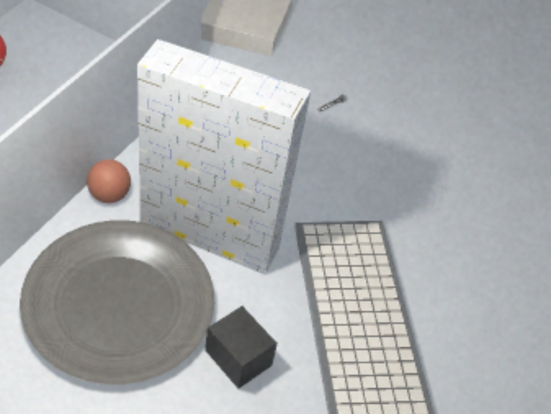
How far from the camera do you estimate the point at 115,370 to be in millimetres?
1035

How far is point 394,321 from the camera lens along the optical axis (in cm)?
113.4

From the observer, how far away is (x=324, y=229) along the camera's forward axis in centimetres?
122.0

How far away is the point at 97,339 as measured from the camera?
3.512ft

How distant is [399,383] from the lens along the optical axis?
1075 millimetres

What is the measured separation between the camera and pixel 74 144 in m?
1.150

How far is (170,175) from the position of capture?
109.7cm

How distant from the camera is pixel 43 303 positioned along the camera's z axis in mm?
1086
